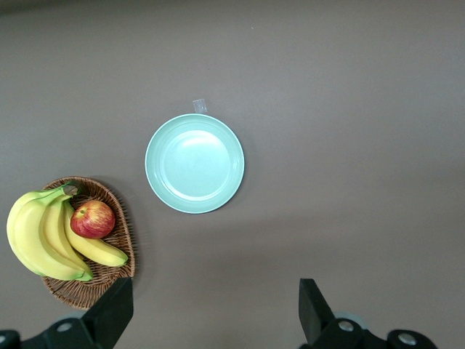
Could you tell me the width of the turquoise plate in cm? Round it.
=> 20
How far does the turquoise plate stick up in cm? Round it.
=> 2
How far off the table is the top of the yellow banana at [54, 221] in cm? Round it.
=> 9
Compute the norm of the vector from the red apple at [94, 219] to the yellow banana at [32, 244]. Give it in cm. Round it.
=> 11
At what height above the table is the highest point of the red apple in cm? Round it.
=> 8
